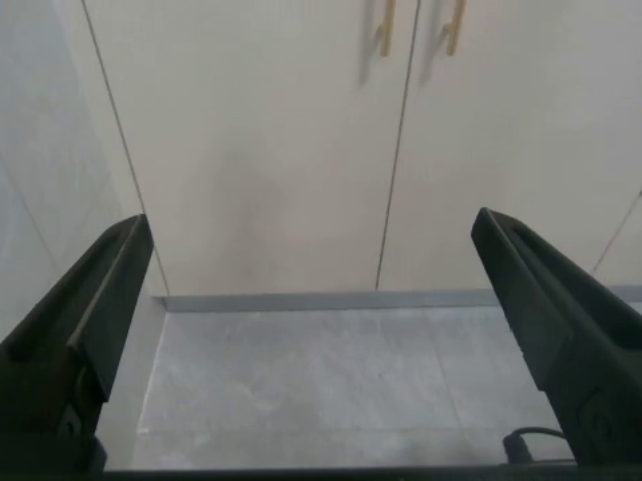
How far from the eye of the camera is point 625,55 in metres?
0.589

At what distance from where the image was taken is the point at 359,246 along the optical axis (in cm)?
74.7

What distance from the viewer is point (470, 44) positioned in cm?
55.4

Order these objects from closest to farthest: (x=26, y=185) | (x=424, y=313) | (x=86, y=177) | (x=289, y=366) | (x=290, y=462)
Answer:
1. (x=26, y=185)
2. (x=86, y=177)
3. (x=290, y=462)
4. (x=289, y=366)
5. (x=424, y=313)

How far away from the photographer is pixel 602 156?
2.253ft

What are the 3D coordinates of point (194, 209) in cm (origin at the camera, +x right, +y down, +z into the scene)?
(-19.7, -4.9, 66.0)

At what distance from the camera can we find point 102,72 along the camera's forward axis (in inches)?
20.53

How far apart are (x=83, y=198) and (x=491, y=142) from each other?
1.864 ft

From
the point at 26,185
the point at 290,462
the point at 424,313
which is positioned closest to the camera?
the point at 26,185

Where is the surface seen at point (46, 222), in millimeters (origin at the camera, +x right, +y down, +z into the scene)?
(-308, -20, 458)

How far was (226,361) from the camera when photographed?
2.602 ft

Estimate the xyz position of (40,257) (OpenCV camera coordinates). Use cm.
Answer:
(-30.8, 1.8, 44.9)

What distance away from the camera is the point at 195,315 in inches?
33.86

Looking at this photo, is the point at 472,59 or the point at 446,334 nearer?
the point at 472,59

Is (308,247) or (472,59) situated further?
(308,247)

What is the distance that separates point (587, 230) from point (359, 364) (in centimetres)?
46.0

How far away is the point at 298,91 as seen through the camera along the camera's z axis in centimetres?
56.5

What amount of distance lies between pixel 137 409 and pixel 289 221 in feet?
1.314

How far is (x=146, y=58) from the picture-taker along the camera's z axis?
516 millimetres

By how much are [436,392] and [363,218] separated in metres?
0.343

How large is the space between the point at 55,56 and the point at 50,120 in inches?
3.00

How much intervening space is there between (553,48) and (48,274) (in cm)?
66.8
